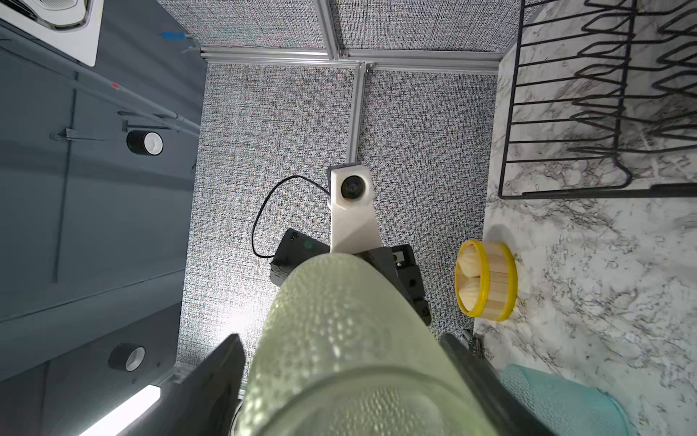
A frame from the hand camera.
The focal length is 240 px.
| depth reading for the point at (x=282, y=121) | 32.4in |
| the point at (x=567, y=230) ↔ the point at (x=226, y=275) distance | 35.8in |
| the point at (x=508, y=397) depth | 2.5in |
| depth at the point at (x=567, y=230) | 14.9in |
| the point at (x=610, y=77) camera distance | 12.9in |
| camera-to-point at (x=73, y=359) distance | 72.3in |
| the point at (x=610, y=77) / the point at (x=236, y=142) distance | 35.3in |
| estimated depth of the point at (x=226, y=275) | 33.6in |
